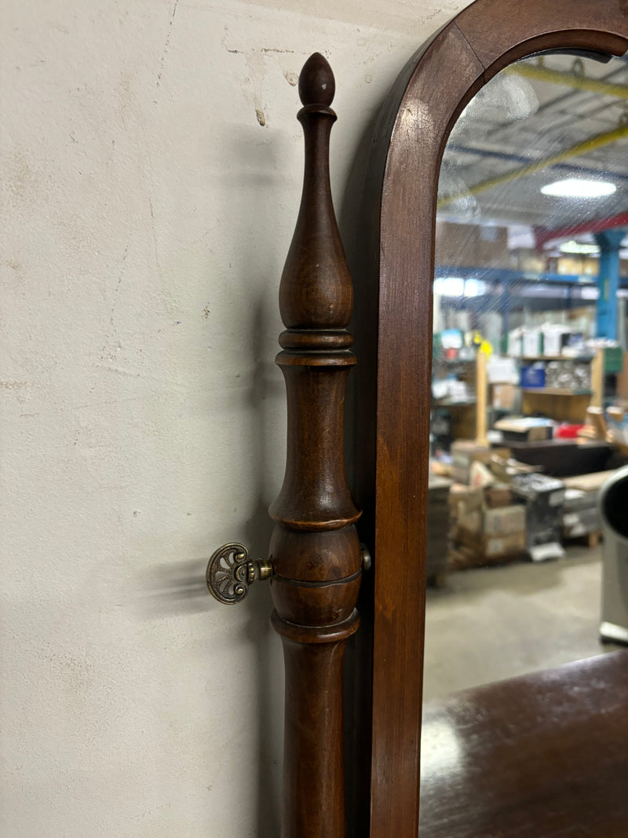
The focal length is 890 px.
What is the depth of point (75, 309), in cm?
57.7
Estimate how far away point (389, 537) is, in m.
0.63
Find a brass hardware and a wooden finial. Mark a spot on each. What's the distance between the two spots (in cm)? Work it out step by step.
Brass hardware: pixel (235, 572), depth ≈ 59.0 cm
Wooden finial: pixel (316, 82), depth ≈ 57.0 cm
Difference in the image plane ≈ 32.1 cm
Depth difference = 59.0 − 57.0 = 2.0 cm
Distance = √(difference in the image plane² + depth difference²) = √(32.1² + 2.0²) = 32.2 cm
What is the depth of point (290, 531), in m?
0.60
